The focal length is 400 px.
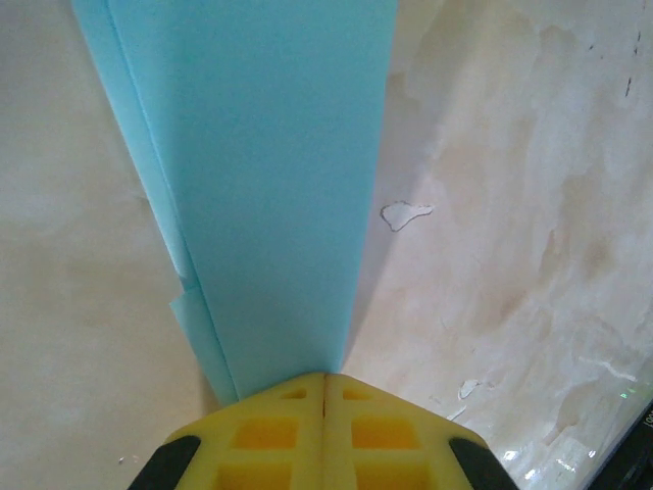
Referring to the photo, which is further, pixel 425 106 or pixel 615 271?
pixel 615 271

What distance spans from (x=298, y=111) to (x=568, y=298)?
0.468 ft

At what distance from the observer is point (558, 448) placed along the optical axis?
196 mm

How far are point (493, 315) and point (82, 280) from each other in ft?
0.383

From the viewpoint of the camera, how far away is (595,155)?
0.141 m

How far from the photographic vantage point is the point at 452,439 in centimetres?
6.4

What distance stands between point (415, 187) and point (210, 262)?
0.052 metres

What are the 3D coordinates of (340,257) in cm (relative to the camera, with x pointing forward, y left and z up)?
(8.6, -0.4, -0.2)

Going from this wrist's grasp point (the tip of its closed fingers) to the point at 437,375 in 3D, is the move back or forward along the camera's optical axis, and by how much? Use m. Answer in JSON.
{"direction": "forward", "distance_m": 0.027}

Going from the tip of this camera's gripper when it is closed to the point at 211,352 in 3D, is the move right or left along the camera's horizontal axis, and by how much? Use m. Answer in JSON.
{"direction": "left", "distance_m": 0.021}

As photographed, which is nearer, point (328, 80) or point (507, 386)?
point (328, 80)

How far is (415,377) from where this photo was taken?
11.5cm

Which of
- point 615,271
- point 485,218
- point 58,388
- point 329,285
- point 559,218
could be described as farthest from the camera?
point 615,271

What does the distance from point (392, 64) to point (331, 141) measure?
22mm

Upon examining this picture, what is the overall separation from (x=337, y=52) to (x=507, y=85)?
56 millimetres

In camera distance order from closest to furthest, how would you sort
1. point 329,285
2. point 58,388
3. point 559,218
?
point 58,388, point 329,285, point 559,218

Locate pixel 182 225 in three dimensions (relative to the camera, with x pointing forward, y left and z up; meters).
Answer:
(0.067, 0.023, 0.004)

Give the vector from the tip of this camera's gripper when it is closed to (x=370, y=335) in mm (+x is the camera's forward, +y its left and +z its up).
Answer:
(6, -12, 13)

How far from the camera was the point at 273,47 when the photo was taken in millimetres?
67

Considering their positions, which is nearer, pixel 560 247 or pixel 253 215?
pixel 253 215

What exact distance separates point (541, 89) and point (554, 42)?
1.3 centimetres

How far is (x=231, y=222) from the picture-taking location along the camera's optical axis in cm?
7.1

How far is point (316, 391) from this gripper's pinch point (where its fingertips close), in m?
0.014

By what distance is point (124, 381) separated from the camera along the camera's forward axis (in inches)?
2.70

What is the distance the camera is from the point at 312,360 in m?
0.090

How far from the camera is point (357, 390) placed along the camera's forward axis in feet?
0.271

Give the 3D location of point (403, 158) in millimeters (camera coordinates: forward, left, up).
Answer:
(91, -19, 20)
